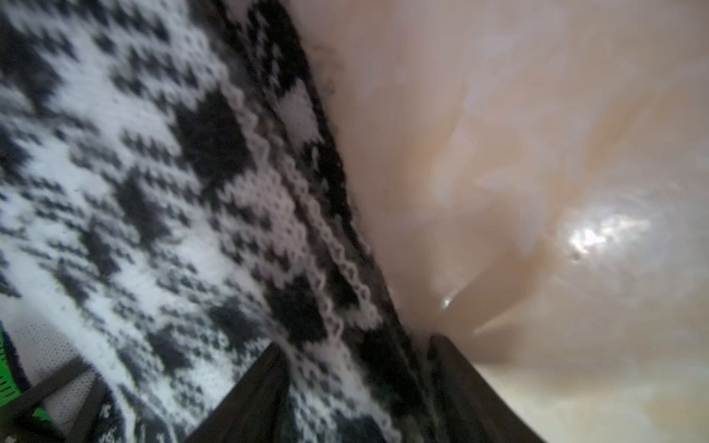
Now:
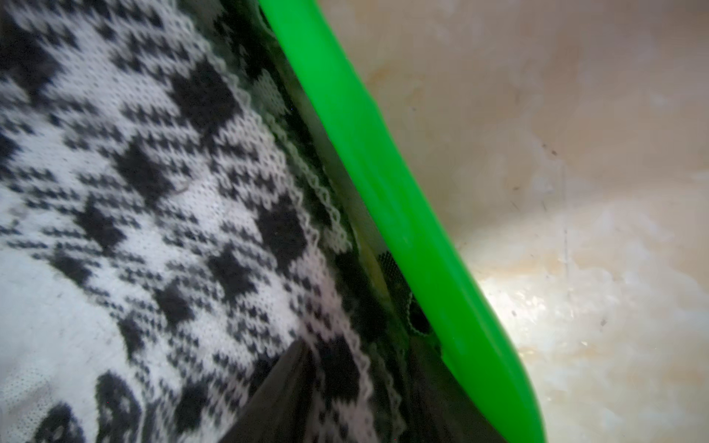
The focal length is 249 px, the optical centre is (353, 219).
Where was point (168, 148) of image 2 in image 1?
moved
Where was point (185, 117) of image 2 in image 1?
moved
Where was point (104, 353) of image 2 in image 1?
out of view
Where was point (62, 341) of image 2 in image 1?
out of view
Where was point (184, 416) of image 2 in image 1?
out of view
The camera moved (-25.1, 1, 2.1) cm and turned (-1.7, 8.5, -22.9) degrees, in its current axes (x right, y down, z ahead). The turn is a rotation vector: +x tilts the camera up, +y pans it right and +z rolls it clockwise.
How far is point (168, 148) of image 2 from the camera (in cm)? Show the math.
Same point in image 1: it moved, so can't triangulate
Estimated depth: about 9.0 cm
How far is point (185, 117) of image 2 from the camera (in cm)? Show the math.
Same point in image 1: it moved, so can't triangulate
Estimated depth: about 8.6 cm
